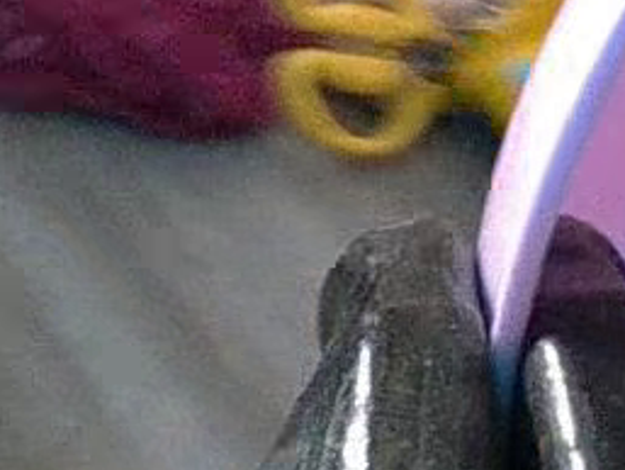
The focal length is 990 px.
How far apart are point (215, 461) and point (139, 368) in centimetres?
2.9

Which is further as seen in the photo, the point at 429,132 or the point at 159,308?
the point at 429,132

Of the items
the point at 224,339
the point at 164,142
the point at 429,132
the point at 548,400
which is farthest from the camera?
the point at 429,132

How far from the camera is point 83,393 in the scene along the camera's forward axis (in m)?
0.222

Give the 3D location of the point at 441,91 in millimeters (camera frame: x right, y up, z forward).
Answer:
(45, 50, 341)

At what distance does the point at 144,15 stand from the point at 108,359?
113 mm

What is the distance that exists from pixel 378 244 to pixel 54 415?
0.148m

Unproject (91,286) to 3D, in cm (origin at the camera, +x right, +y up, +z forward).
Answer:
(-5.3, -1.2, 24.8)

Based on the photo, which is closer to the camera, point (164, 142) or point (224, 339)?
point (224, 339)

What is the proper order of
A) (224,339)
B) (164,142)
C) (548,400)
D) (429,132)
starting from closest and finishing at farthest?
(548,400)
(224,339)
(164,142)
(429,132)

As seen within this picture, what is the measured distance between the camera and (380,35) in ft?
1.032

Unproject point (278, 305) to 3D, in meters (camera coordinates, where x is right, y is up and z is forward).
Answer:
(-0.008, -0.018, 0.263)

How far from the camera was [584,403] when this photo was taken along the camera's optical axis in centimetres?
6.4

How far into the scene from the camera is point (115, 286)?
0.823 ft

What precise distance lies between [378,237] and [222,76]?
22.0 centimetres

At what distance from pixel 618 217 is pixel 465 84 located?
0.230 m

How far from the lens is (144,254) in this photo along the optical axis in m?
0.263

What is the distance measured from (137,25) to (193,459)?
0.137 metres

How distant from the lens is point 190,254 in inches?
10.56

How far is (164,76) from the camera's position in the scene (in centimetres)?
29.9

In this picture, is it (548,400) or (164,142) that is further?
(164,142)

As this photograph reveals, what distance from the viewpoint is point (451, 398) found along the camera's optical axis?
64mm

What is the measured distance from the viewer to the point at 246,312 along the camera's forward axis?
0.257 m
